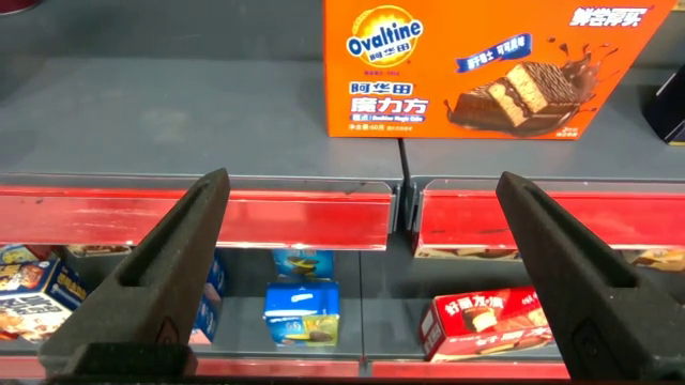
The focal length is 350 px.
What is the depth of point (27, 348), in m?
0.533
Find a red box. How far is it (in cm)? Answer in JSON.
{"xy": [478, 322], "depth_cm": 47.5}
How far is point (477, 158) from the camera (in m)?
0.231
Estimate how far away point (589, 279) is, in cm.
7.9
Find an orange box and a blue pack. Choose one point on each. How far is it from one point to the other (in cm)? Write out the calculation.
Orange box: pixel (486, 68), depth ≈ 20.2 cm
Blue pack: pixel (303, 304), depth ≈ 47.6 cm
Gap in the image plane ≈ 26.1 cm
Depth gap = 47.6 - 20.2 = 27.4 cm
Straight-line distance = √(gap in the image plane² + depth gap²) = √(26.1² + 27.4²) = 37.8 cm
